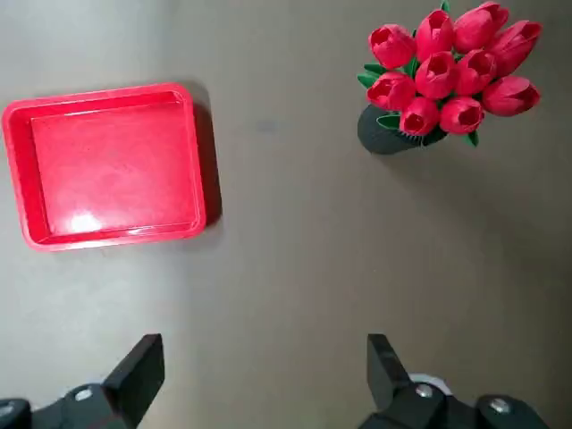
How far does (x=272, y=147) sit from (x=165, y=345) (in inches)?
16.67

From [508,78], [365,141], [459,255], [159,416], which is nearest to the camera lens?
[508,78]

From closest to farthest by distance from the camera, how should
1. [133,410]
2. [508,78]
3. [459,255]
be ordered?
[133,410], [508,78], [459,255]

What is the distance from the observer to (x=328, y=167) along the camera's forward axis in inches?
24.25

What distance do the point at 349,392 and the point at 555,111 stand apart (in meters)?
0.63

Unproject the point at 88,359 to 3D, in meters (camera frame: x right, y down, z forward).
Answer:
(-0.383, 0.278, 0.663)

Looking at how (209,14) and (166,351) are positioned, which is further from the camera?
(166,351)

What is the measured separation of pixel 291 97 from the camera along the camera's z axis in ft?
1.98

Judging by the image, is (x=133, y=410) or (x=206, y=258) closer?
(x=133, y=410)

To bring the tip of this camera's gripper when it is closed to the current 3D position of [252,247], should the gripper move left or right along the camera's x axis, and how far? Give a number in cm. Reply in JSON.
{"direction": "left", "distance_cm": 5.5}

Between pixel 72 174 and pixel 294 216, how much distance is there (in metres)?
0.41

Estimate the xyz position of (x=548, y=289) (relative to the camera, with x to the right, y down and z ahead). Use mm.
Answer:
(480, 135, 631)

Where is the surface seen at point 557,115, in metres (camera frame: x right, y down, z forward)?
(0.470, -0.175, 0.598)

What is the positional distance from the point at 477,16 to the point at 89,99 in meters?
0.58

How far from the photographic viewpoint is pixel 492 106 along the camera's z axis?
0.980 feet

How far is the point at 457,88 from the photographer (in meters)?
0.30

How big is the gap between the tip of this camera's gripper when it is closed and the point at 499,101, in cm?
27.7

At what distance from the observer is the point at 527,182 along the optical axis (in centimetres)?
61.2

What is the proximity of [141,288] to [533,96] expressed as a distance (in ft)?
2.11

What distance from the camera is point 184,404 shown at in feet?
2.20

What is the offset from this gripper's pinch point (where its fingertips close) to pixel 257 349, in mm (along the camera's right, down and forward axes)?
(-47, 198, 499)

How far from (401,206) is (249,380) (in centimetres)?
43.6

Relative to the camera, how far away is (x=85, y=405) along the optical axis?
0.09 meters

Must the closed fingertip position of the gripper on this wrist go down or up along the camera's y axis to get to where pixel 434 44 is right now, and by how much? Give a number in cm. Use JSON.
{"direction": "up", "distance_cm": 20.0}

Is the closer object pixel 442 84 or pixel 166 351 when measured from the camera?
pixel 442 84

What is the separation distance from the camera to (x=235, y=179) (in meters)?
0.62

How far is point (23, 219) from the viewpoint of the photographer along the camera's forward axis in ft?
1.98
